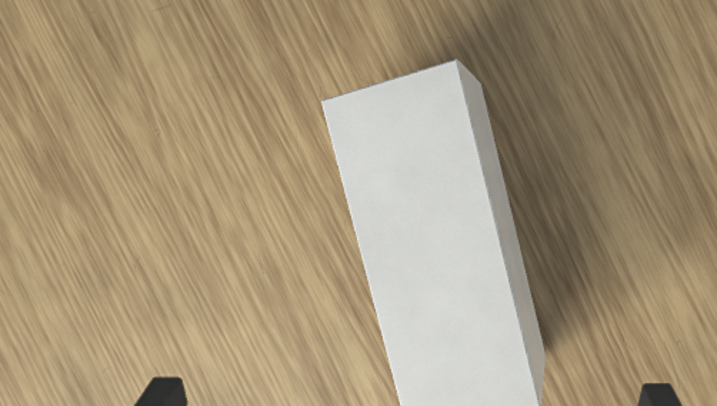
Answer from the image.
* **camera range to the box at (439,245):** 10.3 inches
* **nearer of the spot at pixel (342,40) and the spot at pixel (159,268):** The spot at pixel (342,40)
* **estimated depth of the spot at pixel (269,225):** 14.8 inches
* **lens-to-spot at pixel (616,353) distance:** 12.0 inches
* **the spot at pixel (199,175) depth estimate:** 15.4 inches
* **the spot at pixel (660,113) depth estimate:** 11.5 inches
